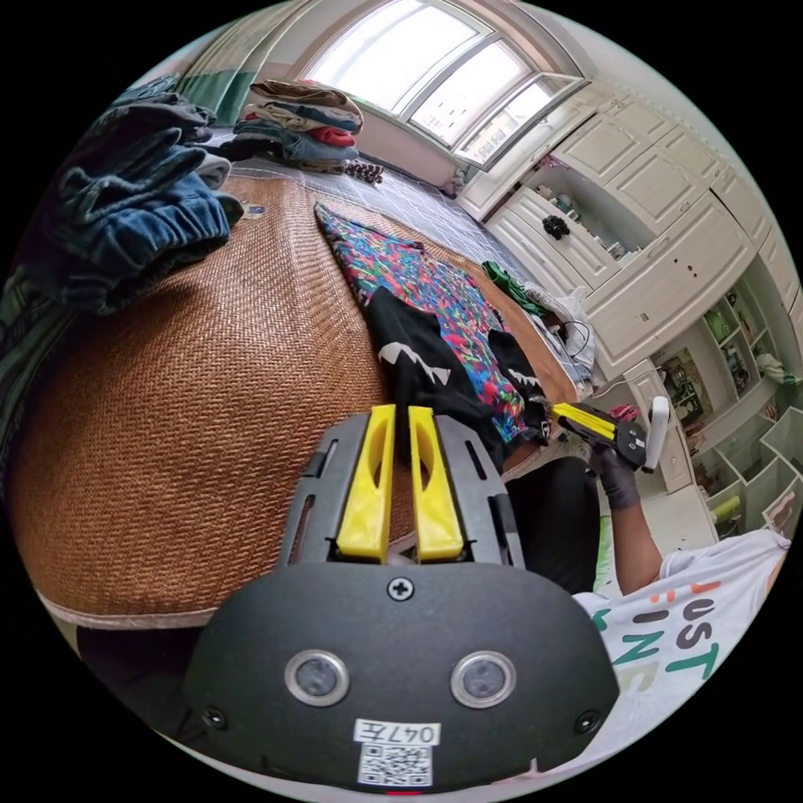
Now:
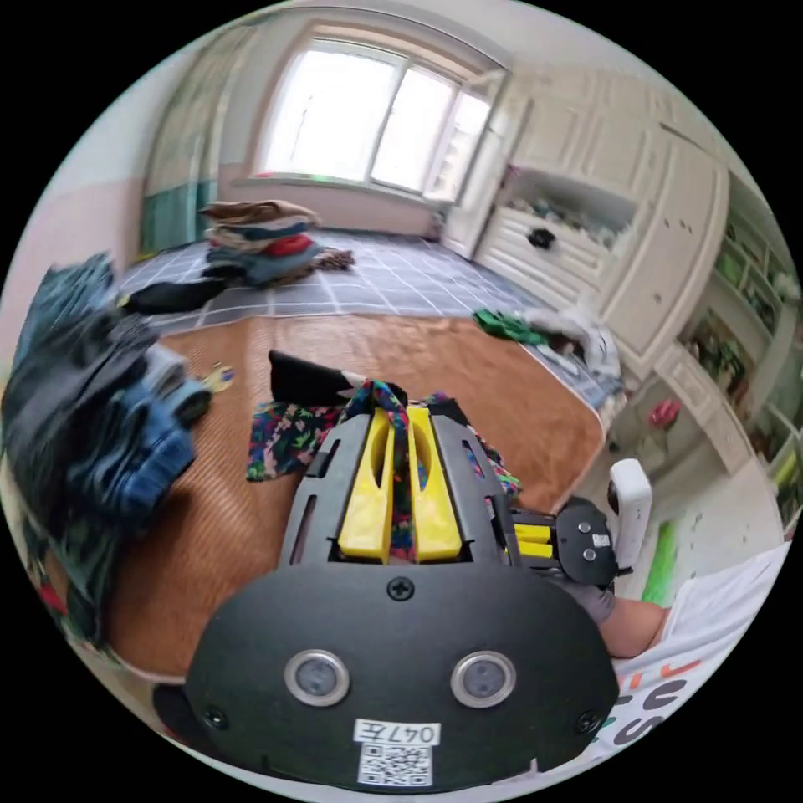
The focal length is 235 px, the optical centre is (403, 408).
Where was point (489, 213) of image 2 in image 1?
[513, 189]
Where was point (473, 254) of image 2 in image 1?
[484, 219]
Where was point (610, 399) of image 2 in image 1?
[581, 383]
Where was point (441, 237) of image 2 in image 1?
[457, 194]
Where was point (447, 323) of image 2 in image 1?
[462, 260]
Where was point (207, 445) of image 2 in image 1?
[223, 254]
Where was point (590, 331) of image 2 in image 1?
[577, 321]
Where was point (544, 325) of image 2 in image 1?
[540, 300]
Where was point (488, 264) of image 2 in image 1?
[496, 233]
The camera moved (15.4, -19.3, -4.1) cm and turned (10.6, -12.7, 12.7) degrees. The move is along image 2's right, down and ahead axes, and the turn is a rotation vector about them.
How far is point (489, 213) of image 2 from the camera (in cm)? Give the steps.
Match in image 1: (513, 189)
Lens distortion: too large to triangulate
Estimated depth ≈ 201.1 cm
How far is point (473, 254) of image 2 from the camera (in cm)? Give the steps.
Match in image 1: (484, 219)
Lens distortion: too large to triangulate
Estimated depth ≈ 239.7 cm
